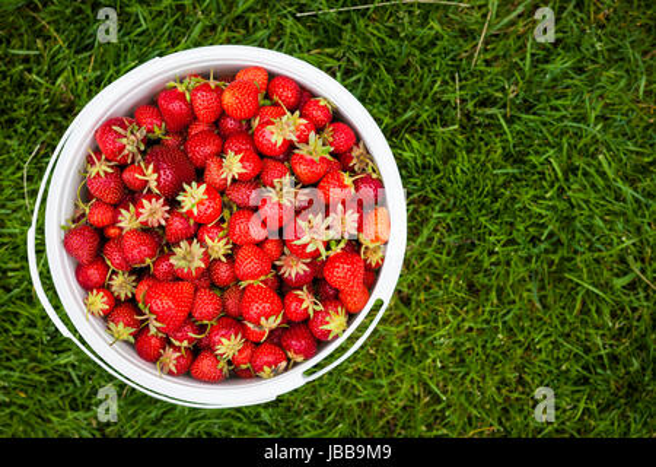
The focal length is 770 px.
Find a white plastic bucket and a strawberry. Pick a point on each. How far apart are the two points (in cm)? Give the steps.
White plastic bucket: pixel (69, 186), depth ≈ 55.8 cm
Strawberry: pixel (169, 304), depth ≈ 53.4 cm
Offset in the image plane ≈ 11.4 cm
Depth offset = 55.8 - 53.4 = 2.4 cm
Straight-line distance = √(offset in the image plane² + depth offset²) = √(11.4² + 2.4²) = 11.6 cm
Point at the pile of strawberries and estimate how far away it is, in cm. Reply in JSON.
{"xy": [228, 225], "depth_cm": 54.0}
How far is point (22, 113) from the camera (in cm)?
66.6
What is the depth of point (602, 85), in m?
0.680
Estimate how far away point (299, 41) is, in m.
0.663
